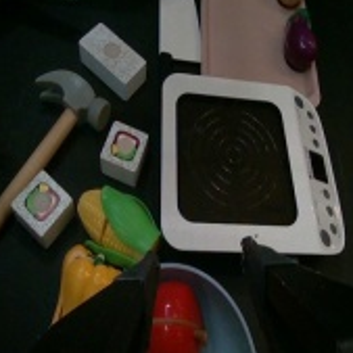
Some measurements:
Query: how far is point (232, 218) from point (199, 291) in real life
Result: 7.6 centimeters.
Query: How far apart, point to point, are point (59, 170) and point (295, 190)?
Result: 26.1 centimeters.
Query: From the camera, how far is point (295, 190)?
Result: 35.7 centimeters.
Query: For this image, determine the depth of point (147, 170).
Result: 38.1 centimeters.
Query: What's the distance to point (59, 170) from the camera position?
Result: 36.8 centimeters.
